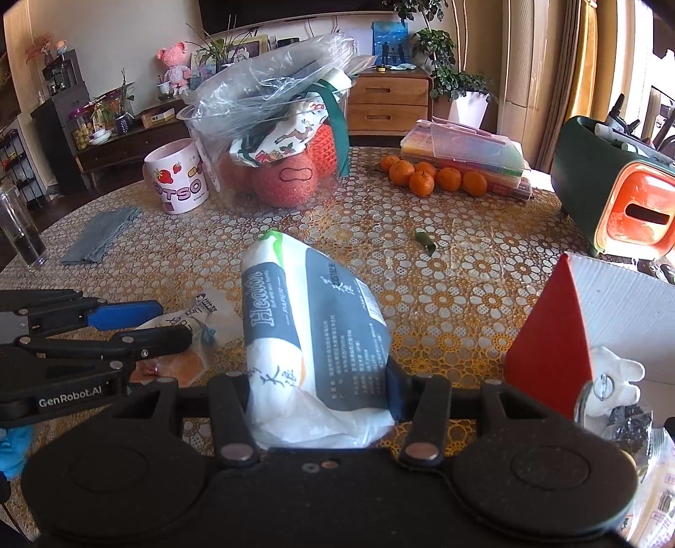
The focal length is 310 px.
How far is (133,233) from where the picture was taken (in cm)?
41.1

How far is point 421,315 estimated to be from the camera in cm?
26.4

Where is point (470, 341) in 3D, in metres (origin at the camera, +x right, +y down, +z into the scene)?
(0.116, 0.044, 0.240)

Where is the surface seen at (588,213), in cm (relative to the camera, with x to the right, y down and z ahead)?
(30.0, -8.7, 26.7)

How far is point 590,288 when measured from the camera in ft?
0.501

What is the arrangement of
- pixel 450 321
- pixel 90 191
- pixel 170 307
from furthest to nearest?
1. pixel 90 191
2. pixel 170 307
3. pixel 450 321

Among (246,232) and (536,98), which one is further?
(536,98)

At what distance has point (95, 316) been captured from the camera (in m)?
0.166

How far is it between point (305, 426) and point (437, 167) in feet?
1.363

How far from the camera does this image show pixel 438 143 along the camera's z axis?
0.410 m

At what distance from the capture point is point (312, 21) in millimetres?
1320

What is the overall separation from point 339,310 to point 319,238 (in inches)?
9.28

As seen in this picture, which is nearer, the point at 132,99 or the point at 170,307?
the point at 170,307

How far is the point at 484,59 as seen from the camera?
118.1 cm

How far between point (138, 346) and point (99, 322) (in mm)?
61

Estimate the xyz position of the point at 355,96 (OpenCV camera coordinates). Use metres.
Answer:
(0.120, -0.947, 1.349)

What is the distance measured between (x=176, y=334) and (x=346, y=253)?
0.661 feet

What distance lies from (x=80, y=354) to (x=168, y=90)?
2171mm

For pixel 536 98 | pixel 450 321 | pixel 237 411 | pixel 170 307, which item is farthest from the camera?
pixel 536 98

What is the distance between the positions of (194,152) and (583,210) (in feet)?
1.712

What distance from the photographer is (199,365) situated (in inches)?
7.19

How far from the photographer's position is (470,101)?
4.095ft

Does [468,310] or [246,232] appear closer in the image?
[468,310]
